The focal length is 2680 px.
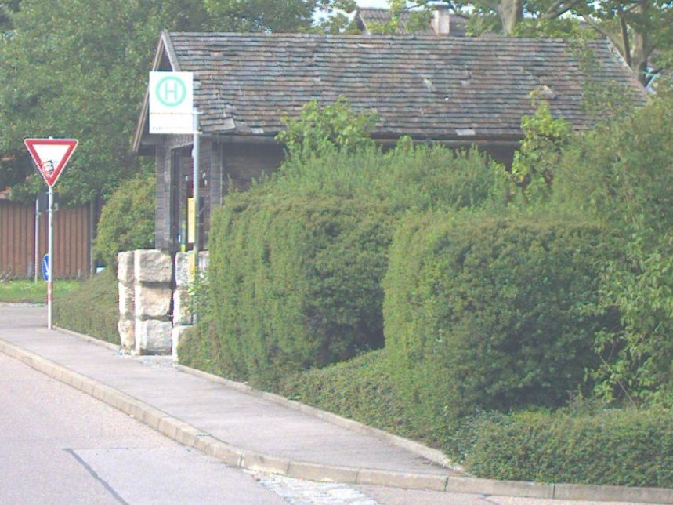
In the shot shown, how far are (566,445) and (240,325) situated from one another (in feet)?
32.7

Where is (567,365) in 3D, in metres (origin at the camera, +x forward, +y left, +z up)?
(16.56, -1.42, -0.69)

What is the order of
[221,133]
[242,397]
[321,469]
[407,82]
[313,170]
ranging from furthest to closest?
1. [407,82]
2. [221,133]
3. [313,170]
4. [242,397]
5. [321,469]

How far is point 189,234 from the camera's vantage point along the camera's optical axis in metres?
34.0

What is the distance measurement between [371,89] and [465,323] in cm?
1412

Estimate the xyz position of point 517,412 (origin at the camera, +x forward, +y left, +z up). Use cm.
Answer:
(1661, -112, -98)

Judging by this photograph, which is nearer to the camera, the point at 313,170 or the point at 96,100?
the point at 313,170

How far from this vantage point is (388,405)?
1988 centimetres

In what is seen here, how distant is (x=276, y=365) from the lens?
2441 cm

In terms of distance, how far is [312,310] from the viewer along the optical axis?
73.2ft

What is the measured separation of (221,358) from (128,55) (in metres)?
16.1

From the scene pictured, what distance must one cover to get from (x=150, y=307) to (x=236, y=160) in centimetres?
489

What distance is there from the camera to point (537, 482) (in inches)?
633

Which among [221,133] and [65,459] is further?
[221,133]

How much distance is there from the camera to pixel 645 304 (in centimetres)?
1593

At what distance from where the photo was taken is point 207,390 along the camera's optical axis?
2522 cm

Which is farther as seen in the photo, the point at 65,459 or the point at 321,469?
the point at 65,459

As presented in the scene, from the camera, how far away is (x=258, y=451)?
18648 mm

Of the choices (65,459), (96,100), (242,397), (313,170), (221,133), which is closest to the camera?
(65,459)

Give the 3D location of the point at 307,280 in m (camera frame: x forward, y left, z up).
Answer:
(22.34, 0.24, -0.23)

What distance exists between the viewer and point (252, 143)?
29.7 meters

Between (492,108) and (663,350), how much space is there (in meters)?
14.7

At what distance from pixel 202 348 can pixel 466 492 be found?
13.1m
